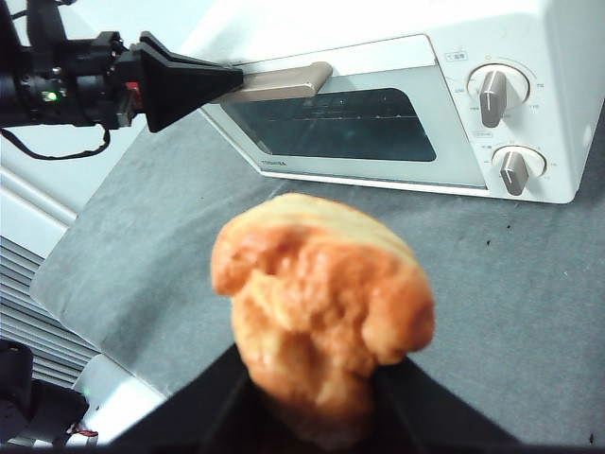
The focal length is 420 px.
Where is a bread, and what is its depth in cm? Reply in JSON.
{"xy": [321, 302], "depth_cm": 7.9}
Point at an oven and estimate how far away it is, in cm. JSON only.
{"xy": [378, 28], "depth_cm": 27.3}
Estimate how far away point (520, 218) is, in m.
0.376
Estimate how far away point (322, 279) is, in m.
0.079
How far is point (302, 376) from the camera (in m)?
0.079
